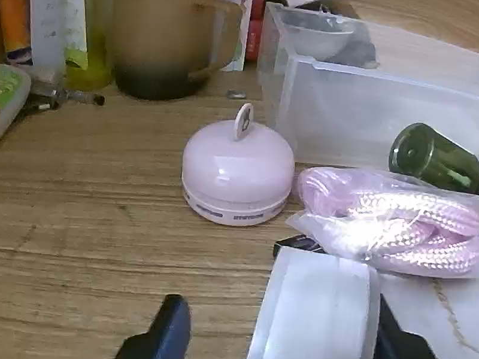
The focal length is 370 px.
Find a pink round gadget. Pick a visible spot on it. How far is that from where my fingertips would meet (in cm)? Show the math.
Where the fingertips would meet: at (274, 306), depth ≈ 13.1 cm
Pink round gadget: at (238, 176), depth ≈ 18.0 cm
Ahead = object depth - fingertip depth = 18.0 - 13.1 = 4.9 cm
Right of the fingertips ≈ -1.8 cm
Down from the fingertips ≈ -5.1 cm
Distance = √(ahead² + right² + down²) = √(4.9² + (-1.8)² + (-5.1)²) = 7.3 cm
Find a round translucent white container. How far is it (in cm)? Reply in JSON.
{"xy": [311, 355], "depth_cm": 8.7}
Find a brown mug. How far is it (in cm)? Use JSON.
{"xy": [173, 26], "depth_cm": 24.4}
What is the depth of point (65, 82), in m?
0.28
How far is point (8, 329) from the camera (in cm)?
12.6
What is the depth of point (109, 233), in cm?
17.9
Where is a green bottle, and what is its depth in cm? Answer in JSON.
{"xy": [437, 158], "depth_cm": 20.7}
